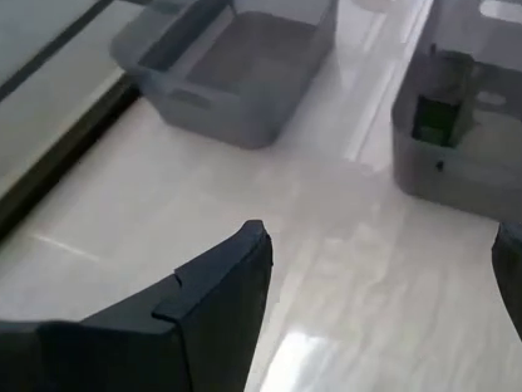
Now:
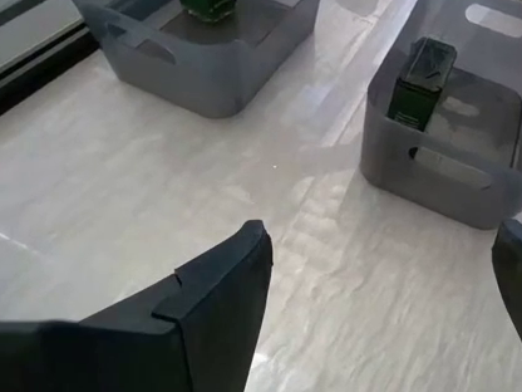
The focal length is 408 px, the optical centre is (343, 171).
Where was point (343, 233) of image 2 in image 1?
[384, 241]
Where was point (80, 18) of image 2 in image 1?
[122, 72]
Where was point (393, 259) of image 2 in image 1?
[434, 262]
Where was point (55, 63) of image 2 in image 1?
[109, 115]
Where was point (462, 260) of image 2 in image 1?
hidden
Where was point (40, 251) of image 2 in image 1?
[125, 288]
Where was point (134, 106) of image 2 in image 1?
[182, 144]
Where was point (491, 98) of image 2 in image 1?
[516, 88]
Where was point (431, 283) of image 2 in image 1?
[471, 282]
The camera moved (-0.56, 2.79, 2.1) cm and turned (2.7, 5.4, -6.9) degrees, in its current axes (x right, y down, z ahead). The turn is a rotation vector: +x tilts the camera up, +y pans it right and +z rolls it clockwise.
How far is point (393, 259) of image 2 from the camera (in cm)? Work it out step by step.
Match in image 1: (434, 262)
Lens distortion: small
Corrected for the turn = (434, 262) rotated by (-2.7, -5.4, 6.9) degrees = (383, 289)
Parallax in y = 289 - 259 = 30 px
Pixels from centre = 289 - 171 = 118 px
Depth = (focal length × move down - pixels from centre × move ahead) / parallax = (408 × 2.79 - 118 × 2.1) / 30 = (1138.32 - 247.8) / 30 = 890.52 / 30 = 29.7 cm
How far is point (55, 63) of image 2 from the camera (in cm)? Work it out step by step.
Match in image 1: (109, 115)
Lens distortion: small
Corrected for the turn = (109, 115) rotated by (-2.7, -5.4, 6.9) degrees = (65, 100)
Parallax in y = 100 - 63 = 37 px
Pixels from centre = 100 - 171 = -71 px
Depth = (focal length × move down - pixels from centre × move ahead) / parallax = (408 × 2.79 - (-71) × 2.1) / 37 = (1138.32 - (-149.1)) / 37 = 1287.42 / 37 = 34.8 cm
